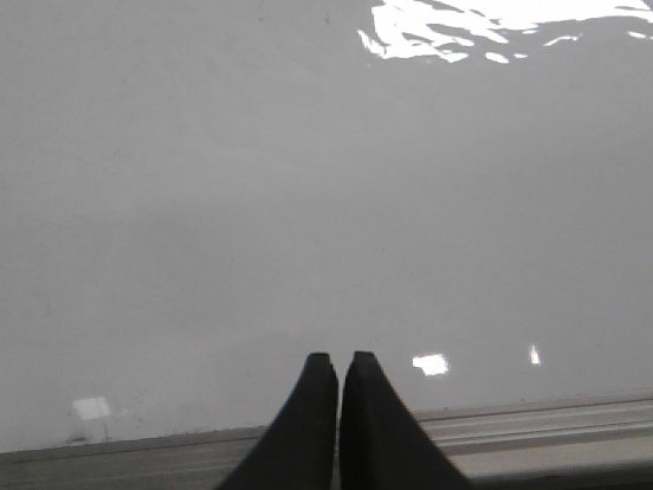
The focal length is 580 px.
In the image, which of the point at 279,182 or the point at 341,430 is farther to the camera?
the point at 279,182

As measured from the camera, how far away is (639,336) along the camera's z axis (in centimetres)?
14.9

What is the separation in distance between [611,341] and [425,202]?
0.194 feet

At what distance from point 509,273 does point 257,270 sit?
0.223 feet

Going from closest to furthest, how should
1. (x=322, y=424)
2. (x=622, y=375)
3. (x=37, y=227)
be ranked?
(x=322, y=424)
(x=622, y=375)
(x=37, y=227)

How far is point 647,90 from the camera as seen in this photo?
0.159 metres

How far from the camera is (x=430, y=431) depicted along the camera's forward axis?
153 mm

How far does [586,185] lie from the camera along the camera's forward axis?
6.12 inches

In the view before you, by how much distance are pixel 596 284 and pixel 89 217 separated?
141mm

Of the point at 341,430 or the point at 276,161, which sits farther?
the point at 276,161

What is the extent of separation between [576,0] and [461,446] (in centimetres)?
12.7

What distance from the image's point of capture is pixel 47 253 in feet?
0.553

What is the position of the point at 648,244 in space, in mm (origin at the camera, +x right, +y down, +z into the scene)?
(85, 0, 153)

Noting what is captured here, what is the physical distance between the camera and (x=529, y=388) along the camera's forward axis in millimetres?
151

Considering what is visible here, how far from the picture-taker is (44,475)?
0.159 m

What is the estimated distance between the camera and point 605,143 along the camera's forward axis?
157 mm

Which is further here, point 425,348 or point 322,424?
point 425,348

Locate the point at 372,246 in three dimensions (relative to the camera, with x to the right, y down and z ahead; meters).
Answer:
(0.012, 0.000, 0.159)

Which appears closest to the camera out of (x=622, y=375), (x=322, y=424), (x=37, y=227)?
(x=322, y=424)

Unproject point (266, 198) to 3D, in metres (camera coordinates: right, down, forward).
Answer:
(-0.017, -0.013, 0.163)

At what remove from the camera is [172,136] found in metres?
0.168

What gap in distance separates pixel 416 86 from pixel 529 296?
65 millimetres

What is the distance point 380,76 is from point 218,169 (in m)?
0.053
